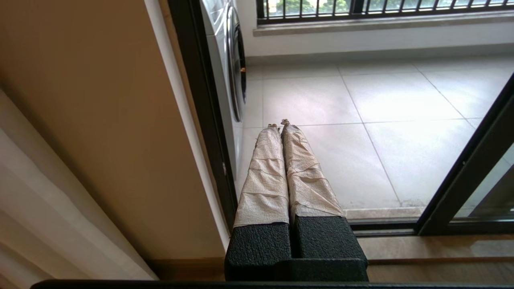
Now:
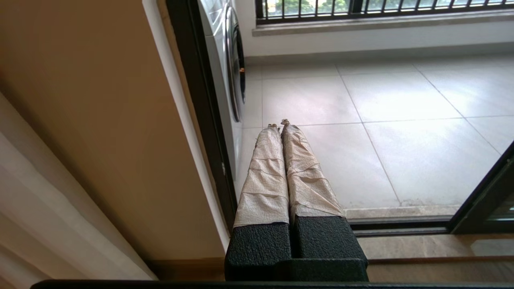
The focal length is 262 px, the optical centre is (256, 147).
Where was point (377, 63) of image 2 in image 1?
[378, 64]
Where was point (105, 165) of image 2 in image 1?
[106, 164]
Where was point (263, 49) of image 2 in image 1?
[264, 49]
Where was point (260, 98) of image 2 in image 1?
[261, 98]
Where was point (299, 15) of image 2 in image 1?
[300, 15]
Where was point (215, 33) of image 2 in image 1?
[216, 33]
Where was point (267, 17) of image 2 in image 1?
[268, 17]
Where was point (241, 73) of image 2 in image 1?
[242, 73]
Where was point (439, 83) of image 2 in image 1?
[440, 84]
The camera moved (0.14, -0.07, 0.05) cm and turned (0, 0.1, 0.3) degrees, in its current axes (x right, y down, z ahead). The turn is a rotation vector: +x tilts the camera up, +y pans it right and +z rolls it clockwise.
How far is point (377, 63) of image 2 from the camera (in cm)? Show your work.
Same point in image 1: (378, 64)
Lens distortion: small
Corrected for the turn = (378, 64) rotated by (0, -0.1, -0.3) degrees = (377, 63)
Shift in x = 377 - 377 = 0 px, too small to triangulate
Depth by eye ~ 212.9 cm
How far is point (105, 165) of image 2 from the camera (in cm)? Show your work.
Same point in image 1: (106, 164)
Lens distortion: small
Corrected for the turn = (106, 164) rotated by (0, -0.1, -0.3) degrees = (105, 165)
Shift in x = 105 - 105 = 0 px, too small to triangulate
Depth by eye ~ 61.6 cm
